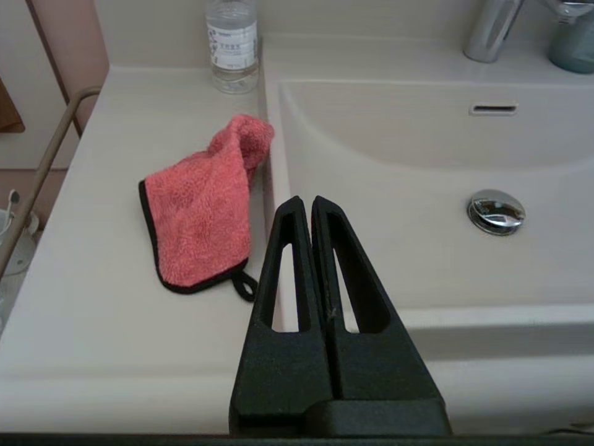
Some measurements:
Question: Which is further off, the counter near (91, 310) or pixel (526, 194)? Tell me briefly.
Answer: Pixel (526, 194), I'd say.

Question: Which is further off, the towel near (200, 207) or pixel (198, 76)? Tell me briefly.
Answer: Pixel (198, 76), I'd say.

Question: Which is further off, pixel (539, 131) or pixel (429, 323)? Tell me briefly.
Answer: Pixel (539, 131), I'd say.

